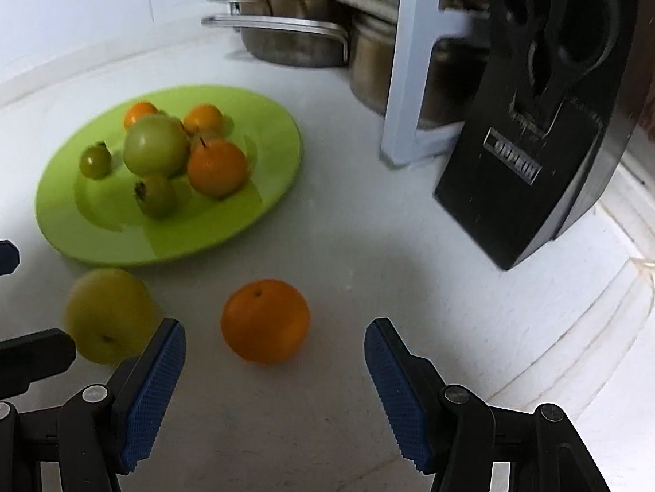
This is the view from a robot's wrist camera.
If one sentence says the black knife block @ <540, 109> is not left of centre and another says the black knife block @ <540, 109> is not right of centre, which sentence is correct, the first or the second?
the first
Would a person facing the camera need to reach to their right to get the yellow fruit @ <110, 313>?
yes
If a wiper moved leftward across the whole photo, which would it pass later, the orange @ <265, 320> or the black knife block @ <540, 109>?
the orange
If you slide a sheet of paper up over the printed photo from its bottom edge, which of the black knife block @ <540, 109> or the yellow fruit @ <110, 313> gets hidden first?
the yellow fruit
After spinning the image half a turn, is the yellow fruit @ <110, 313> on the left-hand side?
no
